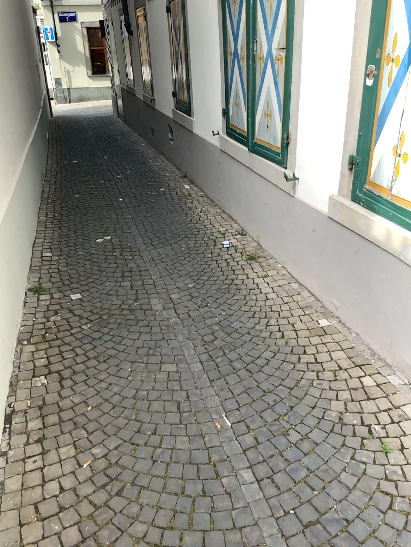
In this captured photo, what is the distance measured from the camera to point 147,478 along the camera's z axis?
1.98 m

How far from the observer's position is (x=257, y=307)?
3.30m

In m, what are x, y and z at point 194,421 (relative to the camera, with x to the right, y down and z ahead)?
(-0.05, 0.78, 2.32)

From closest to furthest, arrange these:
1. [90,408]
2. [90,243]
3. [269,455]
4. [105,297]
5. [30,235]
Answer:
[269,455], [90,408], [105,297], [30,235], [90,243]

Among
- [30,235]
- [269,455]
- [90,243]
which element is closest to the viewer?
[269,455]

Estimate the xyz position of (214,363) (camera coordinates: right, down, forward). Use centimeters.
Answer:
(6, 58, 276)

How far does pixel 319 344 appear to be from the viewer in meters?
2.83

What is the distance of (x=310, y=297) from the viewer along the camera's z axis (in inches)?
132

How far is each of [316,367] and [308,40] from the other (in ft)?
6.70

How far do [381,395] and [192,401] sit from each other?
0.99 metres

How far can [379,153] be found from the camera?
242 centimetres

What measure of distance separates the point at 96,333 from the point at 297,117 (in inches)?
80.3

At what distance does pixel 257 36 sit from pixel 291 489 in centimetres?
328

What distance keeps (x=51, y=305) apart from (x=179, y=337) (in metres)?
1.03

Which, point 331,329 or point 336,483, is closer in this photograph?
point 336,483

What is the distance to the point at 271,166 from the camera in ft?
12.3

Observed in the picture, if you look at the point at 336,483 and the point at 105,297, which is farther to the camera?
the point at 105,297

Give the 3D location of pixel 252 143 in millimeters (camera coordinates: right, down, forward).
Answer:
(427, -1107, 4055)

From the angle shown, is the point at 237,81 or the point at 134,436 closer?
the point at 134,436

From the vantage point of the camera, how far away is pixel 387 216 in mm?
2438

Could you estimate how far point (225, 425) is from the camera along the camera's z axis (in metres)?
2.29

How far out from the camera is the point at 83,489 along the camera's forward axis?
6.29 ft

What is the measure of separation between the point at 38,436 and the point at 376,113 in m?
2.32
